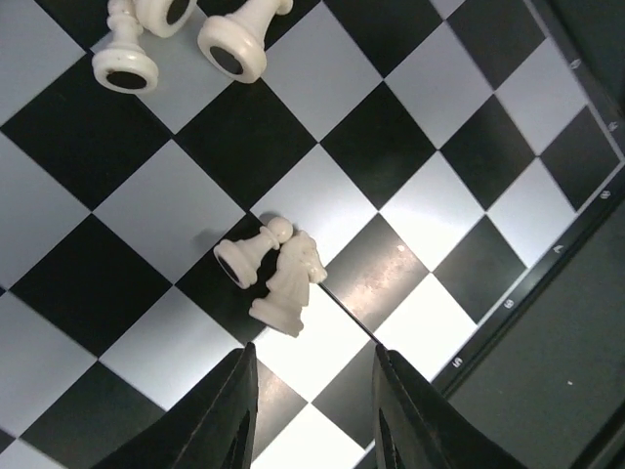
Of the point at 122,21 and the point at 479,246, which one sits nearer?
the point at 122,21

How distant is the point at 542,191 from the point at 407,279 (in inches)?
2.64

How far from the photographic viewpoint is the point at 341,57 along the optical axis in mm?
124

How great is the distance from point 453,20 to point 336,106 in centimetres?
5.4

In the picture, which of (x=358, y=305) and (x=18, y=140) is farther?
(x=358, y=305)

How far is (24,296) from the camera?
108 mm

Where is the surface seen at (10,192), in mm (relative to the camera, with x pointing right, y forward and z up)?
(-84, 104, 12)

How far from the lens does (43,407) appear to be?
113 millimetres

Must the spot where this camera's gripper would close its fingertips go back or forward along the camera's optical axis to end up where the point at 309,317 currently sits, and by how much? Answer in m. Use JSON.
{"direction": "forward", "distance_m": 0.036}

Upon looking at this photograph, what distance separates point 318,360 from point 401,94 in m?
0.096

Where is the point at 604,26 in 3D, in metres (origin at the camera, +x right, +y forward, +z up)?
(0.114, 0.149, 0.083)

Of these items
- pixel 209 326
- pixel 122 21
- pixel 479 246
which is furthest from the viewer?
pixel 479 246

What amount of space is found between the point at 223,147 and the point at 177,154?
1.4 centimetres

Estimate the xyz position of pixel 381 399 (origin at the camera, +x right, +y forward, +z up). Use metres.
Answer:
(0.014, 0.082, -0.035)

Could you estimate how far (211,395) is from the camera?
0.067 m

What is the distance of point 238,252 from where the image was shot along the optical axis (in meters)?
0.109

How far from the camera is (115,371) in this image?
11.7 cm

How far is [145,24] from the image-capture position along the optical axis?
10.0cm

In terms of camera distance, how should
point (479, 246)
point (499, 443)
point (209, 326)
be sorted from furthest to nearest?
1. point (499, 443)
2. point (479, 246)
3. point (209, 326)

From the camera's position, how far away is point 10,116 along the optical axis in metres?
0.102

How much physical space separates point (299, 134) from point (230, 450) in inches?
3.54

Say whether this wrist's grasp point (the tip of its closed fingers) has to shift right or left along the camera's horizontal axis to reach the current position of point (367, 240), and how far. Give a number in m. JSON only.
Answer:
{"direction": "right", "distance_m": 0.018}

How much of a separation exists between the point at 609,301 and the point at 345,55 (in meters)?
0.176

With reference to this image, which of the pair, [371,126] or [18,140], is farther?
[371,126]

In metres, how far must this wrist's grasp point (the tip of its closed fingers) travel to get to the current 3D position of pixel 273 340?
0.036

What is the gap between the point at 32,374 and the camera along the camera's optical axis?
4.36 inches

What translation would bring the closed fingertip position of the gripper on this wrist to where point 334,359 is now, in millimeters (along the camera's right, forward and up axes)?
(7, 40, -10)
